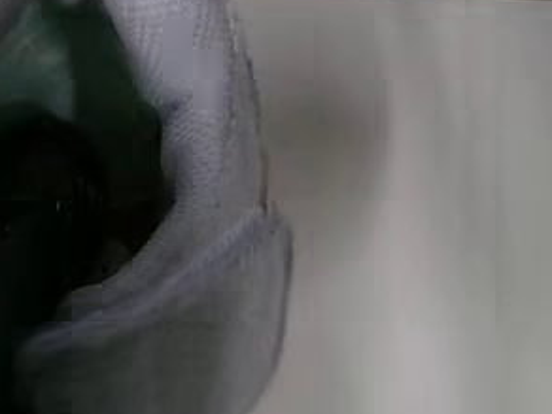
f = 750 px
> For my depth test, please say which of the point at <21, 256> and the point at <473, 51> is the farther object.
the point at <473, 51>
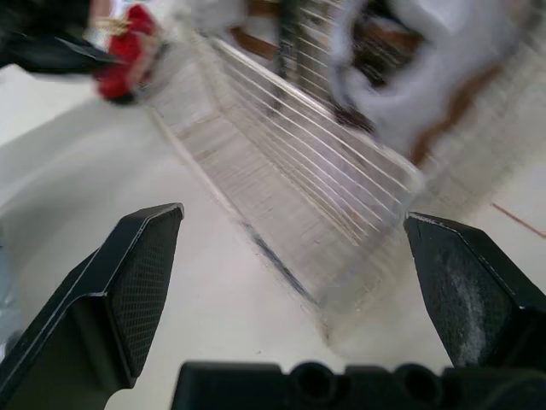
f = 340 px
> For my depth test, please say which of the point at <131, 372> and the point at <504, 73> is the farther object.
the point at <504, 73>
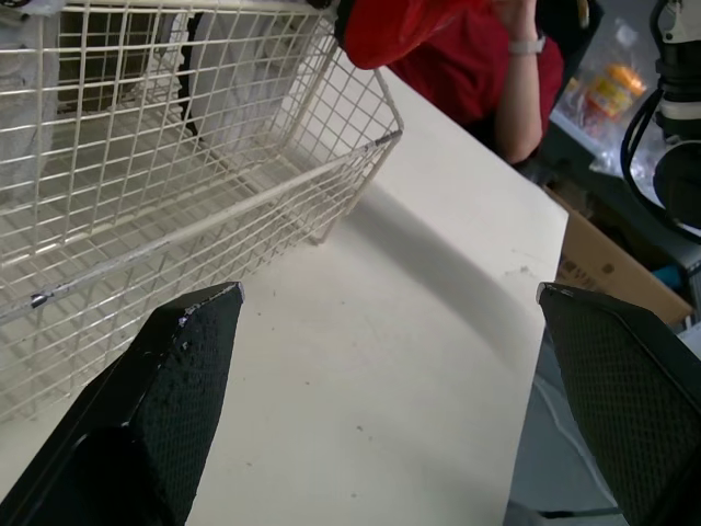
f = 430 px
> For my depth test, please say which of the point at <334, 21> and the point at <180, 414> is the farther object.
the point at <334, 21>
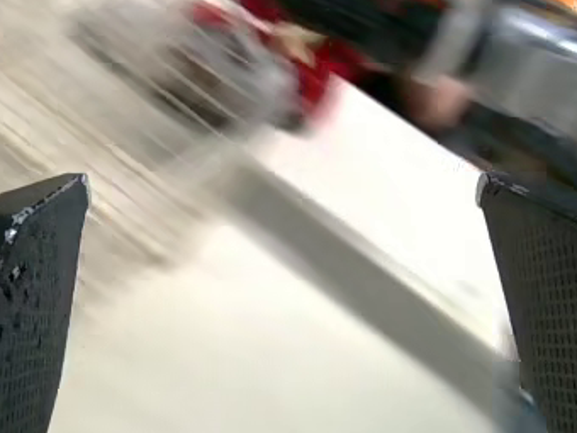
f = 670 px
> For my depth test, please say which of the point at <38, 345> and the point at <479, 61> is the farther object.
the point at <479, 61>
